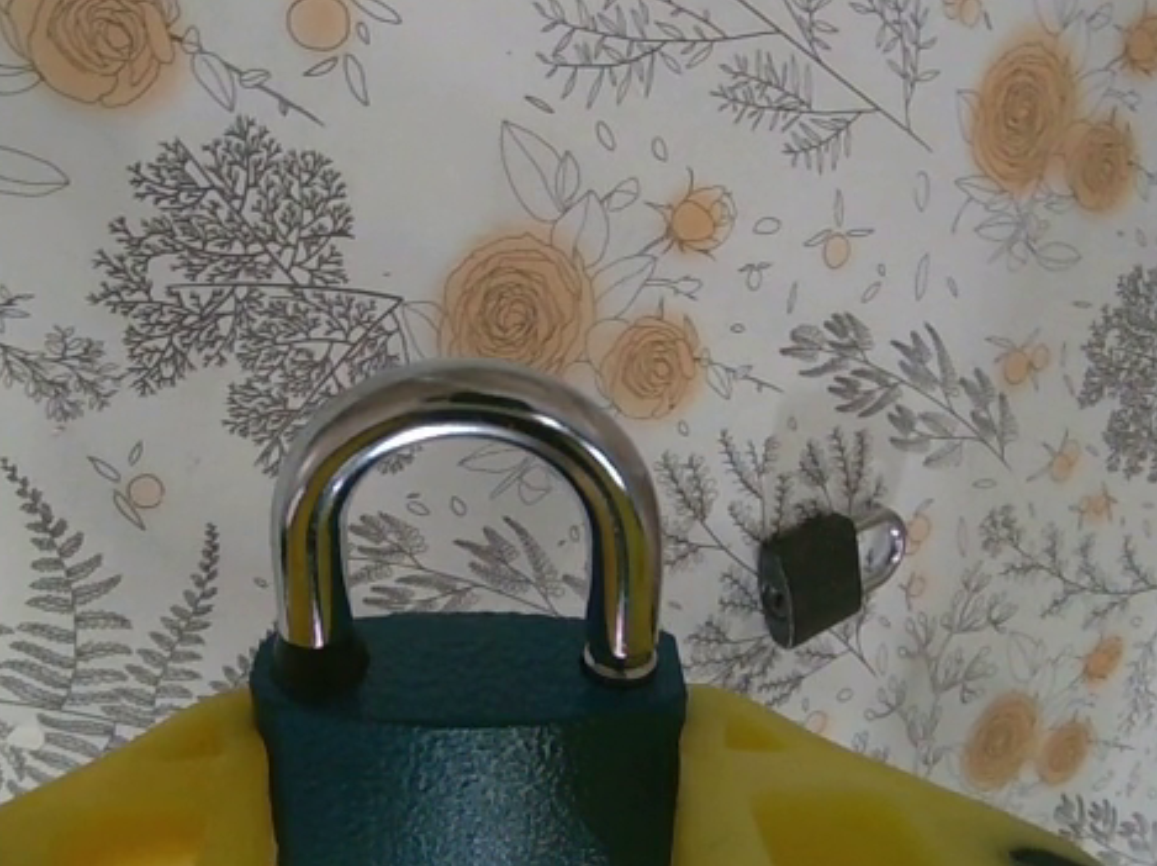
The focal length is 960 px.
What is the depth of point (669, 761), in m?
0.08
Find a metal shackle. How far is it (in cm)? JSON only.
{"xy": [447, 398], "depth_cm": 7.7}
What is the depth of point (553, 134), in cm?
22.0
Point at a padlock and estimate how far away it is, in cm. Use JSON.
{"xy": [474, 768], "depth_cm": 8.0}
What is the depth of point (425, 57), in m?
0.20
